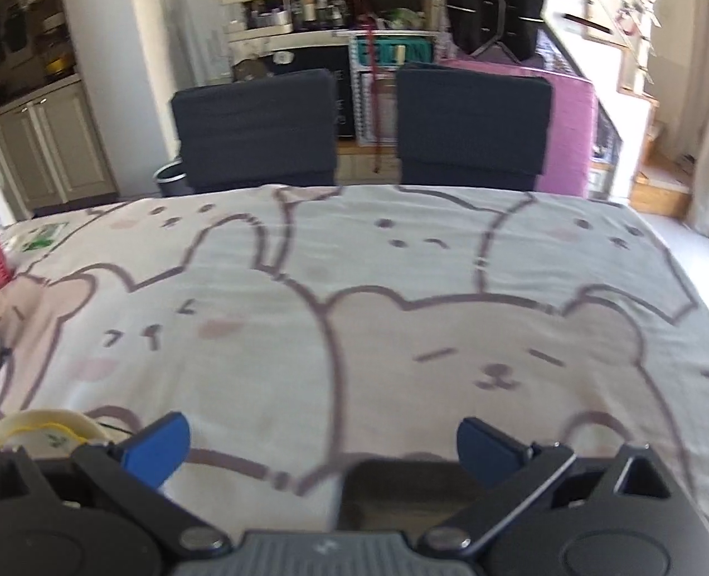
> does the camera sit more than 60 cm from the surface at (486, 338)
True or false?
false
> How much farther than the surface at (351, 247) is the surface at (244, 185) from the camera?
about 52 cm
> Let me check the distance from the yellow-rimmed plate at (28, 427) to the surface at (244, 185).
about 86 cm
